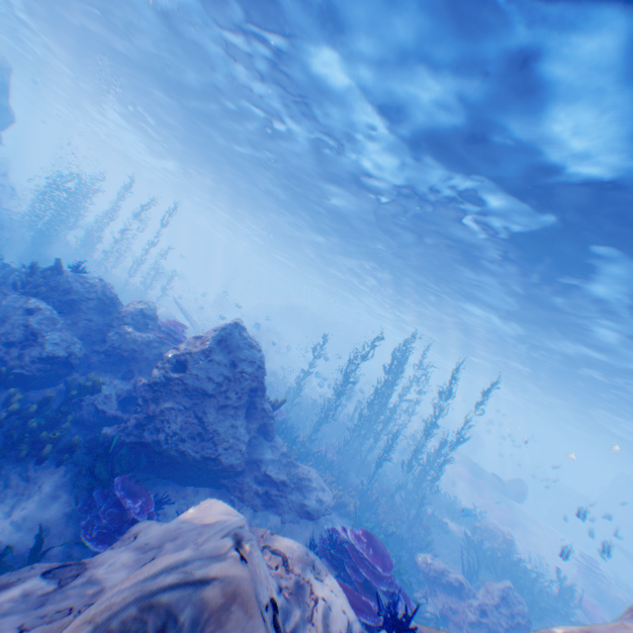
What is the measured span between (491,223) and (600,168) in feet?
14.2

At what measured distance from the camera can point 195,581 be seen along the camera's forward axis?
2.18 meters

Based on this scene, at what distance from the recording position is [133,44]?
1480 cm

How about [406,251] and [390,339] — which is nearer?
[406,251]

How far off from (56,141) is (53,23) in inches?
2936

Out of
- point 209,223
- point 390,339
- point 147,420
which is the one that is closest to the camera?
point 147,420

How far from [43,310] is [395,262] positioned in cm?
1885

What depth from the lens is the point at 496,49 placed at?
6766 mm

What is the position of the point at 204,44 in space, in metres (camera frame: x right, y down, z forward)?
(-4.23, -10.28, 11.94)

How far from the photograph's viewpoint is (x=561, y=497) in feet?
131

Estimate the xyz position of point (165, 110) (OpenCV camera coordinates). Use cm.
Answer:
(-946, -1294, 1986)

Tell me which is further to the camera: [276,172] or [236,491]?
[276,172]

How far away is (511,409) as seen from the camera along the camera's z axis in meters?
57.3

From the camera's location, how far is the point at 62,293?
9867 millimetres

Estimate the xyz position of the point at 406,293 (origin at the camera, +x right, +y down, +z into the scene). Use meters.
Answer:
(7.72, -1.98, 26.98)

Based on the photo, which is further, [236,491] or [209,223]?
[209,223]

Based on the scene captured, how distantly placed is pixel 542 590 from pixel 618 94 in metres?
19.0

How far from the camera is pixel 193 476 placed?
8.20 meters

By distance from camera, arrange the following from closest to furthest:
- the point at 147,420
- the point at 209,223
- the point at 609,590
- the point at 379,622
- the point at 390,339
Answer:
the point at 379,622 < the point at 147,420 < the point at 609,590 < the point at 209,223 < the point at 390,339

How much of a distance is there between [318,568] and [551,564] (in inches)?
1033

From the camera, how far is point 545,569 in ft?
67.4

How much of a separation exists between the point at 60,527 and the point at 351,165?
579 inches

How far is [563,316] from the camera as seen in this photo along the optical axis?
51.2 ft
